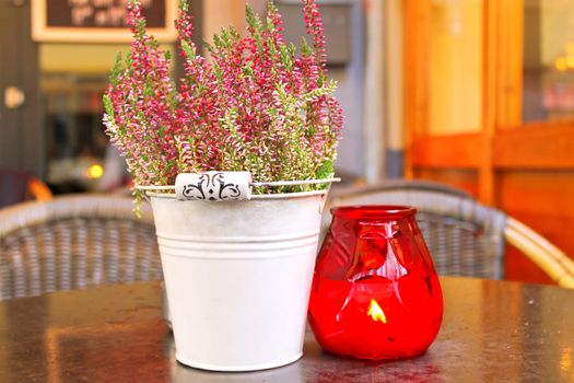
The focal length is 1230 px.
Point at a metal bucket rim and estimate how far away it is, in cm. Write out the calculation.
Pixel: (253, 196)
Opposite edges: (148, 196), (327, 192)
Size in pixels = √((327 - 148)² + (196 - 192)²) = 179 px
True size ≈ 13.3 cm
Depth = focal length · true size / size in pixels = 1230 · 13.3 / 179 = 91.4 cm
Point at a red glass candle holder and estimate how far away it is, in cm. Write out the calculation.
Pixel: (375, 286)
Opposite edges: (371, 206), (378, 358)
Size in pixels = √((378 - 371)² + (358 - 206)²) = 152 px
True size ≈ 11.8 cm
Depth = focal length · true size / size in pixels = 1230 · 11.8 / 152 = 95.5 cm
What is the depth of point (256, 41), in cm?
92.6
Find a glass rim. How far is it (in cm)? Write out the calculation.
Pixel: (374, 210)
Opposite edges: (331, 211), (416, 210)
Size in pixels = √((416 - 331)² + (211 - 210)²) = 85 px
True size ≈ 6.7 cm
Depth = focal length · true size / size in pixels = 1230 · 6.7 / 85 = 97.0 cm
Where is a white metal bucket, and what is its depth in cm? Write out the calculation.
Pixel: (238, 278)
Opposite edges: (232, 370), (243, 201)
Size in pixels = √((243 - 232)² + (370 - 201)²) = 169 px
True size ≈ 12.7 cm
Depth = focal length · true size / size in pixels = 1230 · 12.7 / 169 = 92.4 cm
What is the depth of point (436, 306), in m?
0.966
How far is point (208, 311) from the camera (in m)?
0.928
